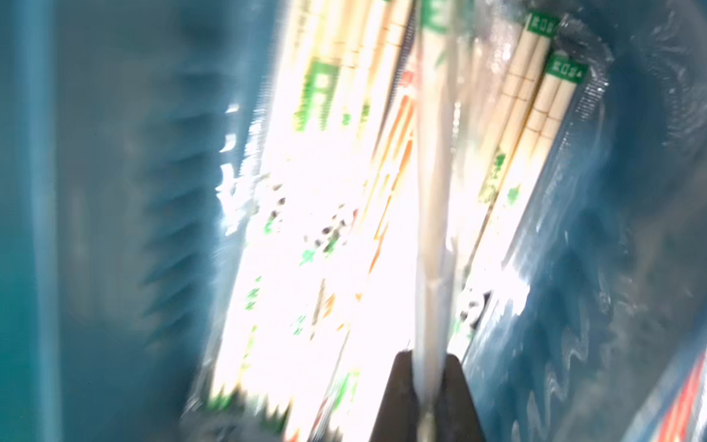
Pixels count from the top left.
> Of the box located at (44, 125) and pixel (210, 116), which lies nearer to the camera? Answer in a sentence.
Of the box located at (44, 125) and pixel (210, 116), nearest the camera position is the box located at (44, 125).
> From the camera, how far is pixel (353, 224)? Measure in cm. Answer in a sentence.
From the lens, pixel (353, 224) is about 15 centimeters away.
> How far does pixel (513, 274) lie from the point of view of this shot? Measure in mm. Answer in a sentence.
Along the camera's viewing axis, pixel (513, 274) is 141 millimeters out.
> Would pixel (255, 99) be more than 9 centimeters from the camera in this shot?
Yes.
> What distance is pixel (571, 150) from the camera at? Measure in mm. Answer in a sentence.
From where the picture was taken, pixel (571, 150) is about 119 millimeters away.
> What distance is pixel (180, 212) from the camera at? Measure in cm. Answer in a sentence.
The estimated depth of pixel (180, 212) from the camera is 16 centimeters.
